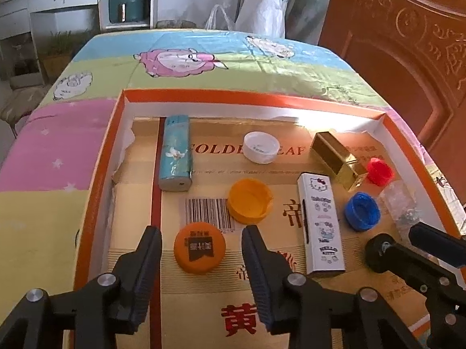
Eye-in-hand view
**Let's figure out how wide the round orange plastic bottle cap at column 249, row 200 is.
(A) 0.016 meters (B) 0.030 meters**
B

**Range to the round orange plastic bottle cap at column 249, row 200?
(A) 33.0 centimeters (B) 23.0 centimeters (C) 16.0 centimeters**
C

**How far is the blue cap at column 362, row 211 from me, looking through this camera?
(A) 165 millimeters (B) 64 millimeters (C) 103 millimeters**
A

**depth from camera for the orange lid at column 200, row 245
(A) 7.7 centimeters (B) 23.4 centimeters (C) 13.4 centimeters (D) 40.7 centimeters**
C

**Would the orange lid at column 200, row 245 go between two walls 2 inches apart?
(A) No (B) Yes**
B

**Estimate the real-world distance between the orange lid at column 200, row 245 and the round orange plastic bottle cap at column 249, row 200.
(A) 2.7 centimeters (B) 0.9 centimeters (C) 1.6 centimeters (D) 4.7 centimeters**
D

